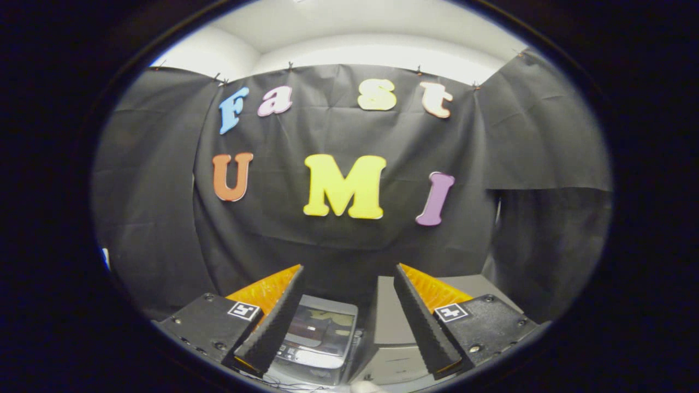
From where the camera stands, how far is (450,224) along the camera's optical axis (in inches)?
30.21

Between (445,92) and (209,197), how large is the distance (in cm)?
152.3

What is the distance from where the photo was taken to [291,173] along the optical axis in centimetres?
77.0

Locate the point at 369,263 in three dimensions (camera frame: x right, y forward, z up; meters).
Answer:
(0.077, 0.823, -0.370)

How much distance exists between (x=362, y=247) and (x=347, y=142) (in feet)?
1.840

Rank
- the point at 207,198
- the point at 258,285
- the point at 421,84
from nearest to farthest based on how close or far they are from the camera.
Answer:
the point at 258,285
the point at 421,84
the point at 207,198

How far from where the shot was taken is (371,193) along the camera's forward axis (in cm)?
75.8

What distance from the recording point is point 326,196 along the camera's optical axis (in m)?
0.772

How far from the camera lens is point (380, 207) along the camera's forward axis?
2.544ft

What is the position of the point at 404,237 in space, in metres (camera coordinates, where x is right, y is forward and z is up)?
(0.237, 0.796, -0.209)

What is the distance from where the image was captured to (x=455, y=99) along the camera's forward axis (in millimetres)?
672

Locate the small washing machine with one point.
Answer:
[319, 333]

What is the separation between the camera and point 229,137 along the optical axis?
0.769 meters

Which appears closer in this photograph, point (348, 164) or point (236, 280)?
point (348, 164)

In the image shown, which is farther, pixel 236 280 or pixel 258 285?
pixel 236 280

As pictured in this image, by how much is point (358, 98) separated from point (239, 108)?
0.707 m

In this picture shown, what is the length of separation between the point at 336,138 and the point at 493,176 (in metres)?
0.761

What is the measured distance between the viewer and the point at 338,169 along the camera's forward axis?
0.751 m
